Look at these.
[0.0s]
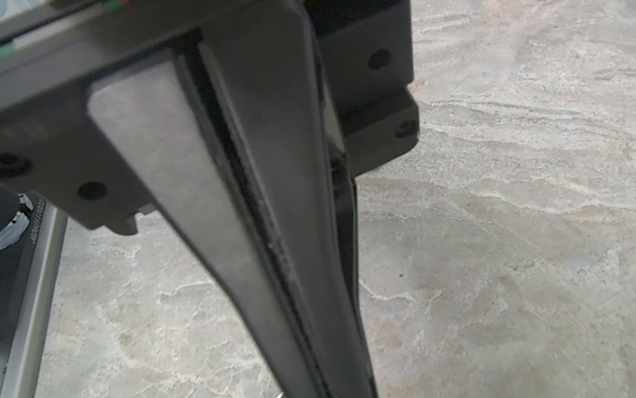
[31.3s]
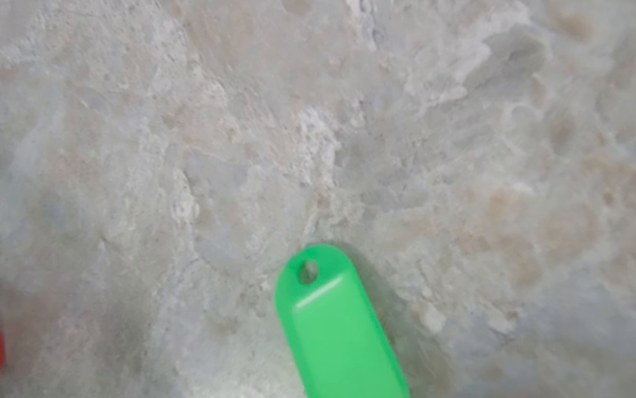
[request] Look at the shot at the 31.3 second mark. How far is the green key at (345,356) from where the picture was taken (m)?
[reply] roughly 0.102 m
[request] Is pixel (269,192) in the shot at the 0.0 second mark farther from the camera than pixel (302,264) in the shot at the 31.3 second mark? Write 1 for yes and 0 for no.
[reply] 0
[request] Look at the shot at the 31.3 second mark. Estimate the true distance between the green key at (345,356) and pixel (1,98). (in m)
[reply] roughly 0.133 m
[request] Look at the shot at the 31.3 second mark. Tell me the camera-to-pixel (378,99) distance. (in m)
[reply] roughly 0.118 m
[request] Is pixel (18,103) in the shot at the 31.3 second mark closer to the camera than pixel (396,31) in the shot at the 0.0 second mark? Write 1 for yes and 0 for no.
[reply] 0
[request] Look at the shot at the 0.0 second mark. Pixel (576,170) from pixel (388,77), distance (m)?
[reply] roughly 0.279 m
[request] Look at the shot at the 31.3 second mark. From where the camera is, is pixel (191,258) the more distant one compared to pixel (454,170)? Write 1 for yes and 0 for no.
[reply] 1
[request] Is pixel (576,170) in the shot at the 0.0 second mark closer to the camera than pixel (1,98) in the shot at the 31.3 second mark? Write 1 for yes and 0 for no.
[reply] 0
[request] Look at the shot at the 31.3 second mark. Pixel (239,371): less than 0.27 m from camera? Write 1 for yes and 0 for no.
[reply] 1
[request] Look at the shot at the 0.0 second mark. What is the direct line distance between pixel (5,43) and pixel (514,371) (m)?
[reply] roughly 0.253 m
